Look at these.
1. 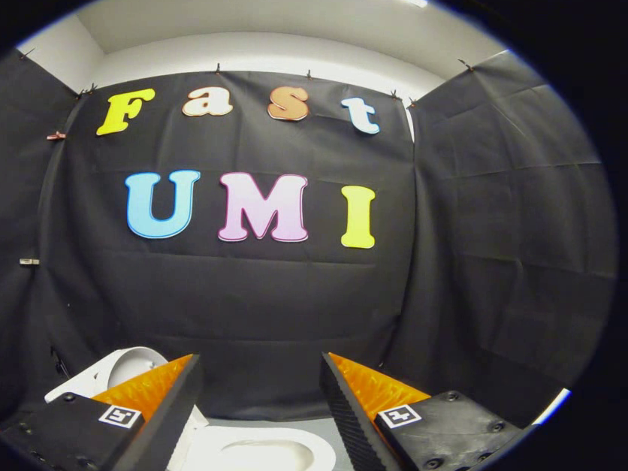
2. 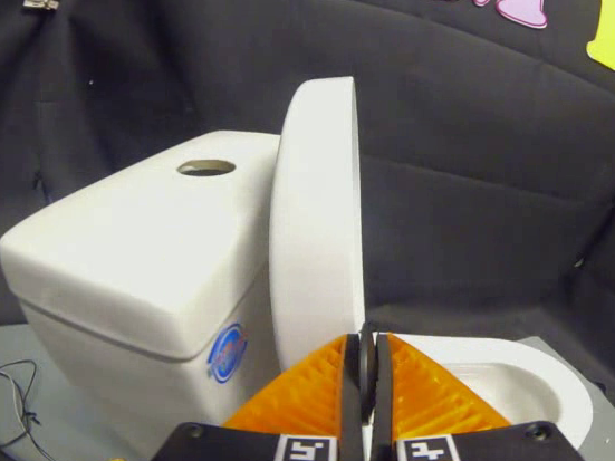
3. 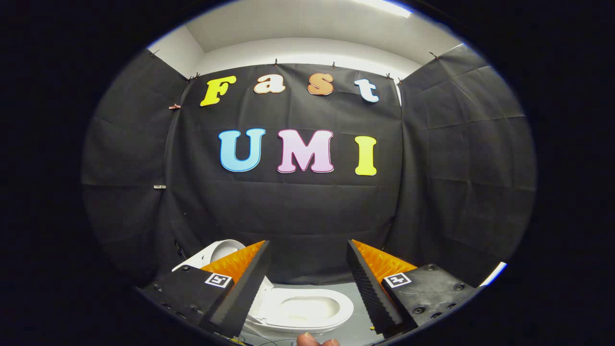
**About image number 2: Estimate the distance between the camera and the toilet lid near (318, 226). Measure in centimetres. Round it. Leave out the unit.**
14

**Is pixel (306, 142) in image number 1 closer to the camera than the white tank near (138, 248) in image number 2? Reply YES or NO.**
NO

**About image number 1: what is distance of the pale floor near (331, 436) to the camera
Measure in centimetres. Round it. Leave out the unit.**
78

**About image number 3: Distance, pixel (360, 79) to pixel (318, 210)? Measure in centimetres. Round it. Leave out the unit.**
124

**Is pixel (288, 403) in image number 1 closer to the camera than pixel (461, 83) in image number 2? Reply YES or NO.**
NO

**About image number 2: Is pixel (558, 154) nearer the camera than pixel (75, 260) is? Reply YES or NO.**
NO

